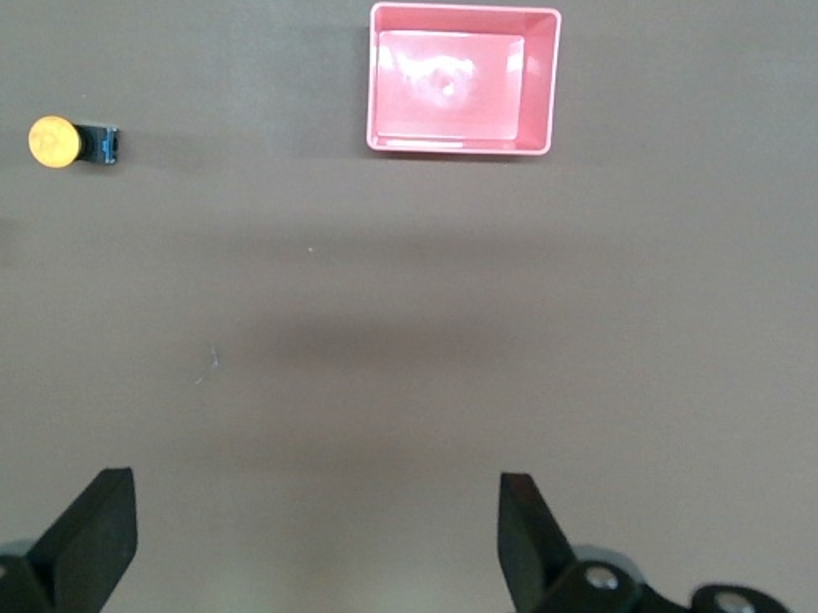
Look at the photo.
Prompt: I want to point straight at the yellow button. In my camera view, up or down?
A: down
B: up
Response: B

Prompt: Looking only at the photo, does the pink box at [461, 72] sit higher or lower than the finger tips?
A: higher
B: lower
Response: A

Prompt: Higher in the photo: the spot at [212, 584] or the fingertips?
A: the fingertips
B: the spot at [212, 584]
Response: A

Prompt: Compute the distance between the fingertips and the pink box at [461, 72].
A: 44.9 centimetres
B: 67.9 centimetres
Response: A

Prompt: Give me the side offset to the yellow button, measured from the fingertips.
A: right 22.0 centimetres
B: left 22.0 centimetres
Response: B

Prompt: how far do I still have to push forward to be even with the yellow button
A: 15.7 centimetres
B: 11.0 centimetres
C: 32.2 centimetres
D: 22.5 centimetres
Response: C

